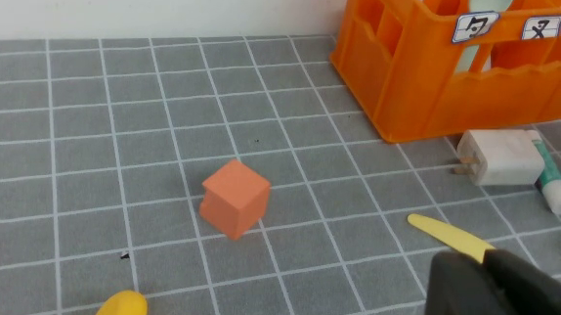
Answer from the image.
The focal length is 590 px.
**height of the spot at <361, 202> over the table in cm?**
0.0cm

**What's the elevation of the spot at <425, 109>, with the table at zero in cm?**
4.0cm

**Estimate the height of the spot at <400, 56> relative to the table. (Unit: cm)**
8.9cm

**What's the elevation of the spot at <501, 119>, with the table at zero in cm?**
1.7cm

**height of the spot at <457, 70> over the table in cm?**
8.1cm

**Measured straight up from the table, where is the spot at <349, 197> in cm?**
0.0cm

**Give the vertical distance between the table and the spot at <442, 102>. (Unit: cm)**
4.8cm

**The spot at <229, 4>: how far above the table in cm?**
3.6cm

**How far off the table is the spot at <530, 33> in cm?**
11.9cm

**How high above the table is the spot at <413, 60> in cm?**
9.3cm

